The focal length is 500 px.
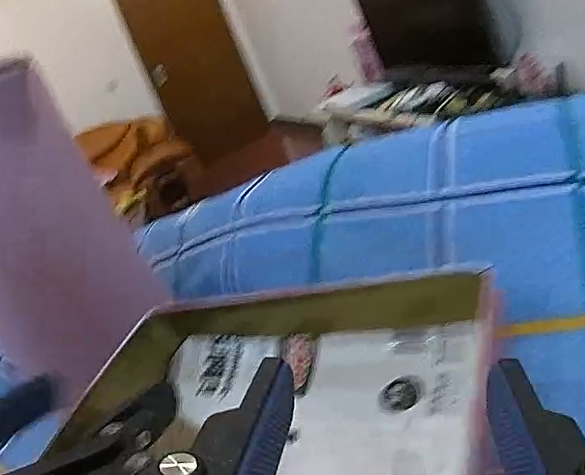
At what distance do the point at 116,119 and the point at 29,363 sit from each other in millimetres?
4078

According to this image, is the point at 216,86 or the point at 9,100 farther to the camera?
the point at 216,86

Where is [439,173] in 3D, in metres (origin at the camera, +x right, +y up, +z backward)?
(0.085, 0.038, -0.279)

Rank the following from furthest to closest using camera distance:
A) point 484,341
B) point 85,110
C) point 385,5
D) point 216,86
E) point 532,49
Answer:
1. point 216,86
2. point 85,110
3. point 385,5
4. point 532,49
5. point 484,341

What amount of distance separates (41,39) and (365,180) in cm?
427.9

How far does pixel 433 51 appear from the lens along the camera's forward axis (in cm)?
176.3

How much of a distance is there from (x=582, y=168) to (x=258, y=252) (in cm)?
21.0

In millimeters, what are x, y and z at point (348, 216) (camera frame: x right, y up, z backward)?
(34, 13, -301)

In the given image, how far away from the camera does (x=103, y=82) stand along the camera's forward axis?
387.8 cm

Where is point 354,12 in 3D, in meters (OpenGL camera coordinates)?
(0.284, 1.172, -2.389)

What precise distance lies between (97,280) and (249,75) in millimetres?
4241

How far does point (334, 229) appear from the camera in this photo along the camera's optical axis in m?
0.303

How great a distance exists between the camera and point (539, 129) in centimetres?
25.2

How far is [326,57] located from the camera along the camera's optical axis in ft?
9.706

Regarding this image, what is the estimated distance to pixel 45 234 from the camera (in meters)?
0.281

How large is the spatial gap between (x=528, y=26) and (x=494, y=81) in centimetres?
24.3

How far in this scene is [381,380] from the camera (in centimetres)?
22.1

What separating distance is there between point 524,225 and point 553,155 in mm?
46

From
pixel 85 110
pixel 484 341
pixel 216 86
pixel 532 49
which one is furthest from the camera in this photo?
pixel 216 86

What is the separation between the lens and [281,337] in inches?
10.49

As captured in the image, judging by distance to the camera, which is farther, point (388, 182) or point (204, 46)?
point (204, 46)

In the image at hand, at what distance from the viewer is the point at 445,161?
28.1 cm

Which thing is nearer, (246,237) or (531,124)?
(531,124)
